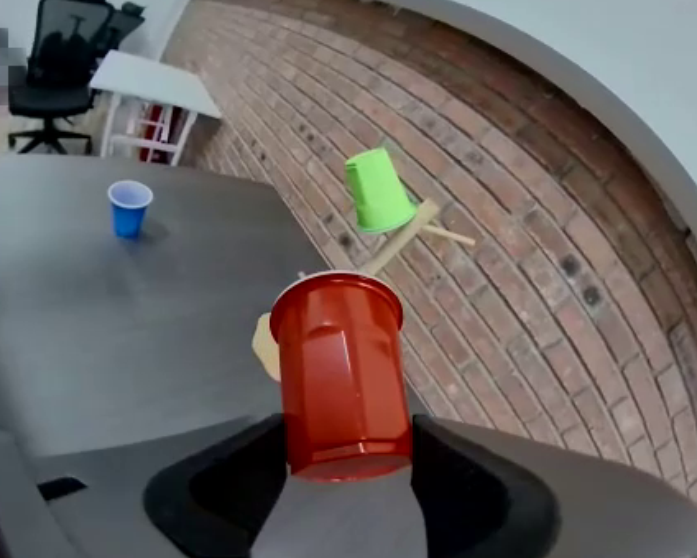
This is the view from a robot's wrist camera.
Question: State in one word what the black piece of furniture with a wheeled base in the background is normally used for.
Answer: Sitting

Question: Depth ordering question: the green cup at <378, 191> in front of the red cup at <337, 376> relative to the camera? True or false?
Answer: false

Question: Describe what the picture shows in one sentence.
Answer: A gripper holds a red cup over a grey table near a wooden stand with a green cup hanging on it, with a blue cup further back and a brick wall to the side.

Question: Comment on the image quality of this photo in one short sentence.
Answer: The image is well lit but slightly soft, with strong wide-angle distortion.

